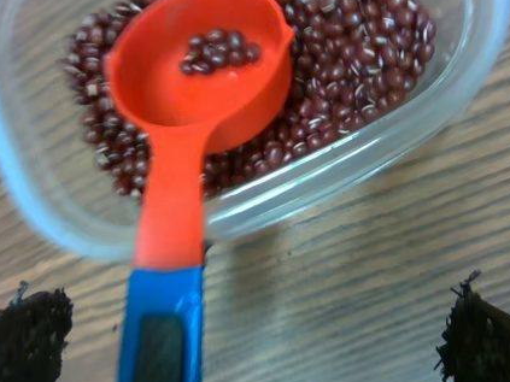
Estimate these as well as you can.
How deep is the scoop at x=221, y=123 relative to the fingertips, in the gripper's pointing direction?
1.7 in
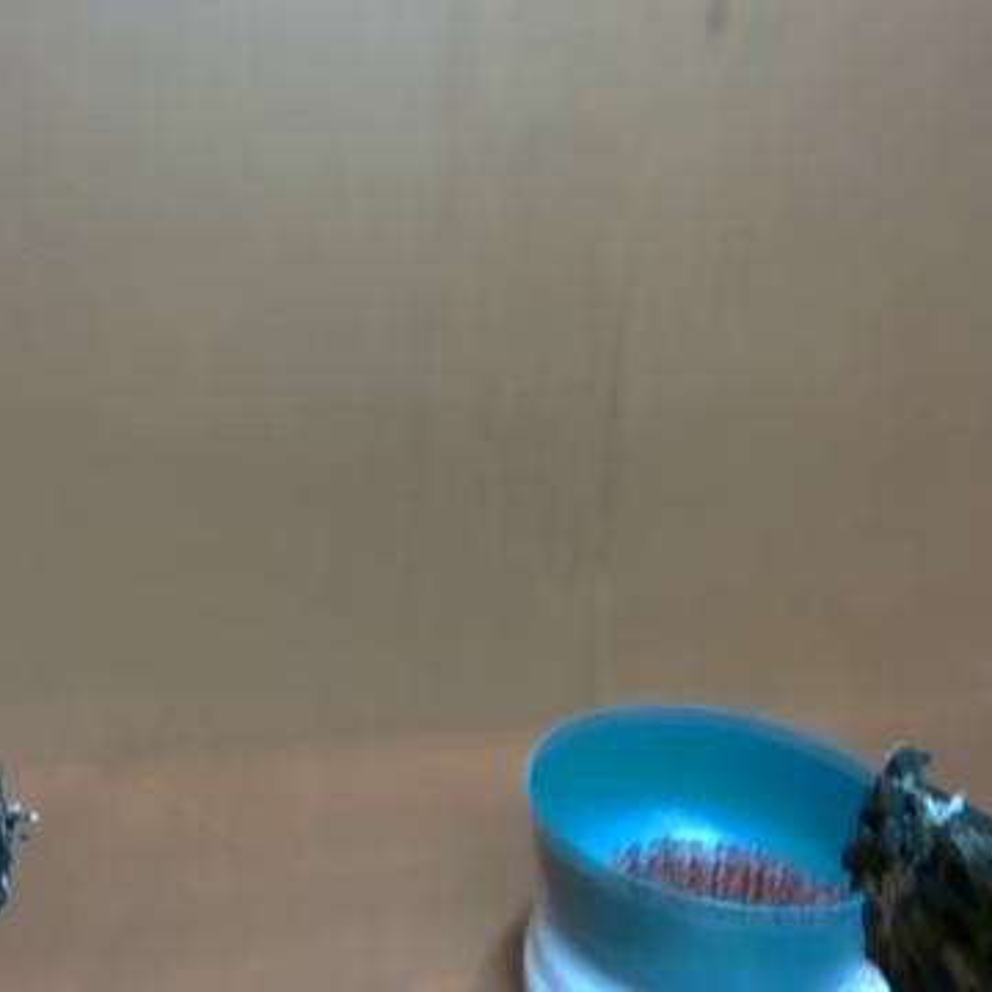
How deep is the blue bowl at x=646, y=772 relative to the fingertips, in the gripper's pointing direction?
11.4 in
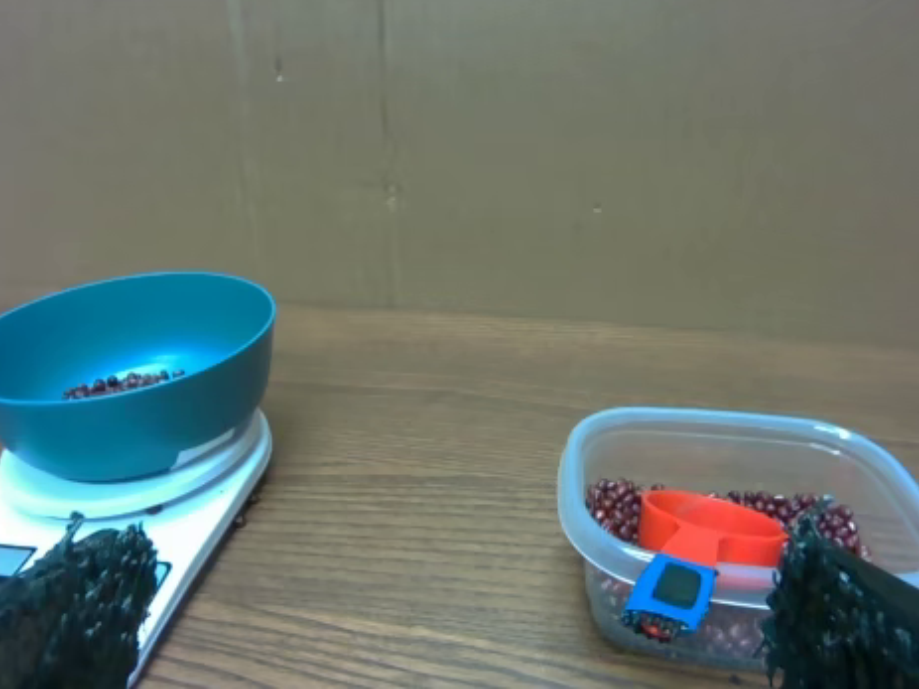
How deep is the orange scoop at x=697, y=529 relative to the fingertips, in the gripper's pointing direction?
5.4 in
